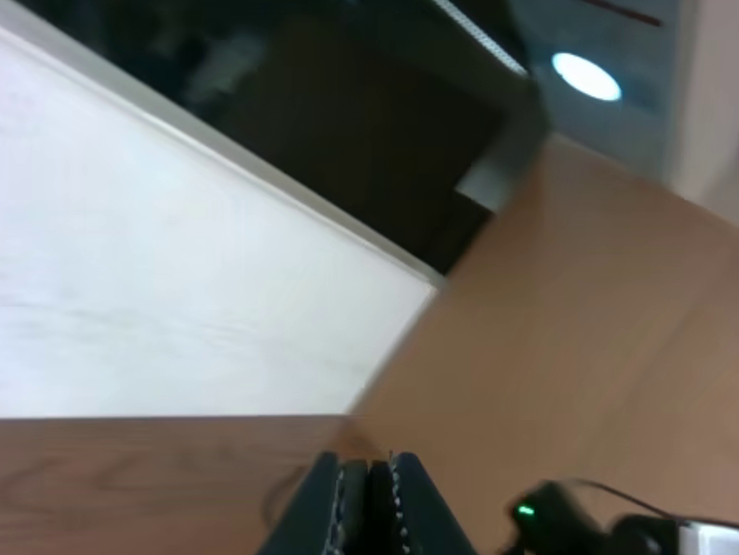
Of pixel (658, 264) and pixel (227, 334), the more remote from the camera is pixel (658, 264).
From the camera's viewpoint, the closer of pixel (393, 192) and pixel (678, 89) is pixel (393, 192).
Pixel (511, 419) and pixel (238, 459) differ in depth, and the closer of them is pixel (238, 459).
